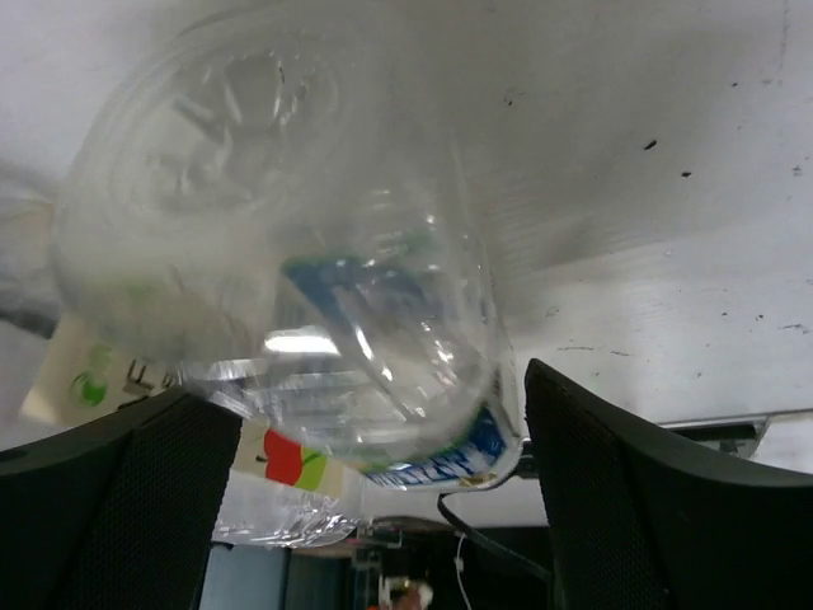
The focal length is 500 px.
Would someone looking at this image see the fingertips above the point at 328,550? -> Yes
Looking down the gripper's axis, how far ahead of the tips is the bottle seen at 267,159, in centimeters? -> Roughly 2.1 centimeters
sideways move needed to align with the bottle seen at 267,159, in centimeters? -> Left: 2.7 centimeters
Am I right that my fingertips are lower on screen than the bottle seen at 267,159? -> Yes
